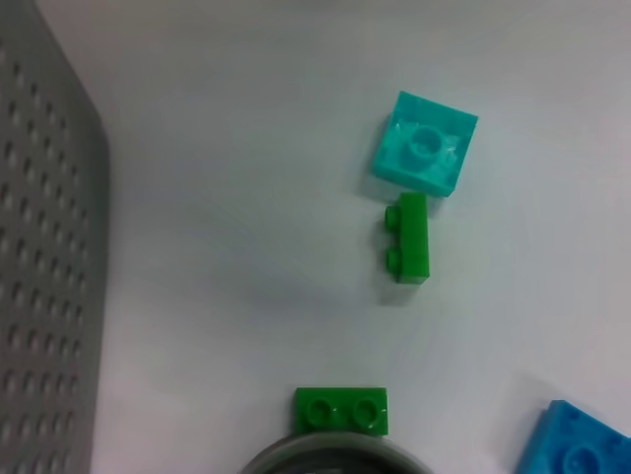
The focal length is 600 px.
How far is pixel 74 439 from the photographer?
196 millimetres

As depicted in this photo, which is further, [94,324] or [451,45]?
[451,45]

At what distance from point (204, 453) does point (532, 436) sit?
114 millimetres

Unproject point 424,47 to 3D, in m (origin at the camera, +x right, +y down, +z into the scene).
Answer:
(0.047, -0.079, 0.248)

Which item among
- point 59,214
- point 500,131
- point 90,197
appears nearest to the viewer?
point 59,214

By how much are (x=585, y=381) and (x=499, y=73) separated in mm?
124

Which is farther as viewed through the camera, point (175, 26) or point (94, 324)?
point (175, 26)

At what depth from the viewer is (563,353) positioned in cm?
21.9

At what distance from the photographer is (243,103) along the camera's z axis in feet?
0.784

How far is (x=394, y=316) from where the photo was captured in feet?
0.723

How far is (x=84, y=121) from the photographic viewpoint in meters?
0.201

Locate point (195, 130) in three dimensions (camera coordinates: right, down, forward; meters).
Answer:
(-0.044, -0.043, 0.235)

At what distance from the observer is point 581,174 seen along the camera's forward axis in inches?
9.30

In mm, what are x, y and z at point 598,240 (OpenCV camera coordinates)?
(110, 0, 230)

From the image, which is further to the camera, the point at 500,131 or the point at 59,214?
the point at 500,131

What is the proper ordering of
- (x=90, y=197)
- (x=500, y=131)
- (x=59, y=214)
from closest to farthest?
(x=59, y=214) → (x=90, y=197) → (x=500, y=131)

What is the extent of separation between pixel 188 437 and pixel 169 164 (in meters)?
0.101

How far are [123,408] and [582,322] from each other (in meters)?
0.167

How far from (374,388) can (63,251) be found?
0.355 feet

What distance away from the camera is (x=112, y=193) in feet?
0.749

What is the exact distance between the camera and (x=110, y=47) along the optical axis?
243 millimetres

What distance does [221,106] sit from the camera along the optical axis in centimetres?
23.8

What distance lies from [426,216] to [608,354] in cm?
8.3
